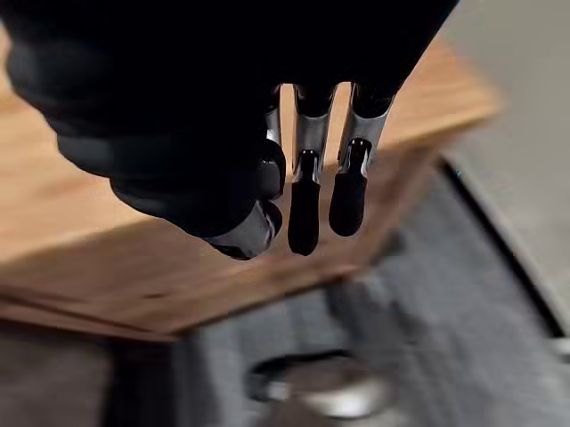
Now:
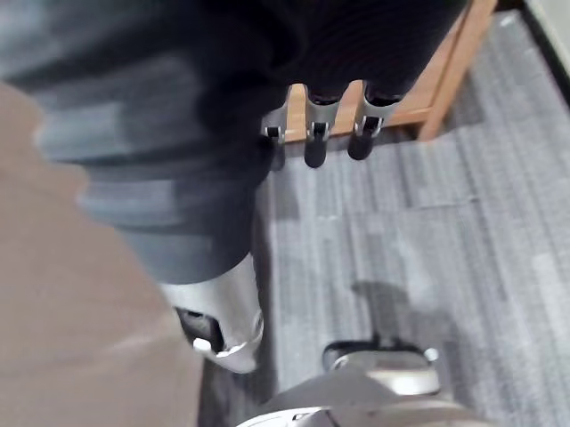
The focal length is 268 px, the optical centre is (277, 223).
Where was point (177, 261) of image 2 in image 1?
moved
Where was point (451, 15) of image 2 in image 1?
on the gripper
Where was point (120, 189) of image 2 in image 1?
moved
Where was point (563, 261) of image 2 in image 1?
out of view
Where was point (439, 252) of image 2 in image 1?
out of view
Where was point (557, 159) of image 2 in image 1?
out of view
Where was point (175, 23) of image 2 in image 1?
on the gripper
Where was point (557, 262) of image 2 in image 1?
out of view
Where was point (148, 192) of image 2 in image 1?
moved
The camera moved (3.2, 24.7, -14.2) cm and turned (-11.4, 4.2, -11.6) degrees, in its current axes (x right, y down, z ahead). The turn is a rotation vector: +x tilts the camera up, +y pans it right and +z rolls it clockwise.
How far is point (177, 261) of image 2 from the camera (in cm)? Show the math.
Same point in image 1: it moved, so can't triangulate
Estimated depth ≈ 7.8 cm
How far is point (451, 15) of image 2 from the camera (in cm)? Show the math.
Same point in image 1: it moves with the camera, so can't triangulate
Estimated depth ≈ 6.9 cm
